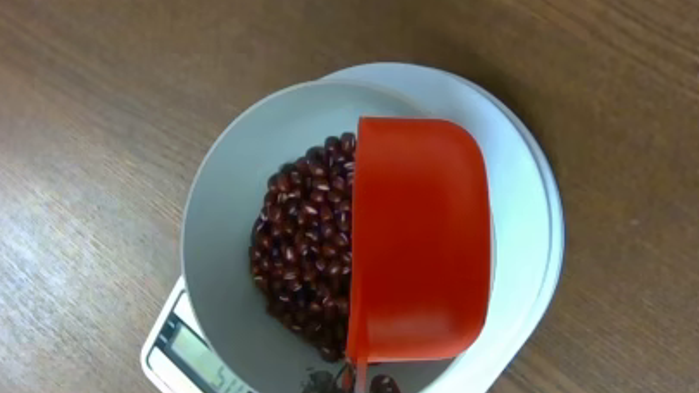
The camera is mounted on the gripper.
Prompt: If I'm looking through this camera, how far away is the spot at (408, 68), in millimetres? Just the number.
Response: 239

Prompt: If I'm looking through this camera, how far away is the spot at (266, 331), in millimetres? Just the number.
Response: 230

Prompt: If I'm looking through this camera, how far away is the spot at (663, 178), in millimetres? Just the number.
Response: 238

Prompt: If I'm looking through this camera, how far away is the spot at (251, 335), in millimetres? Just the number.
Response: 225

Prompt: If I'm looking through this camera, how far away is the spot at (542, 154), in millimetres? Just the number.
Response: 235

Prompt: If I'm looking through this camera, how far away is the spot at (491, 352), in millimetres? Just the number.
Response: 226

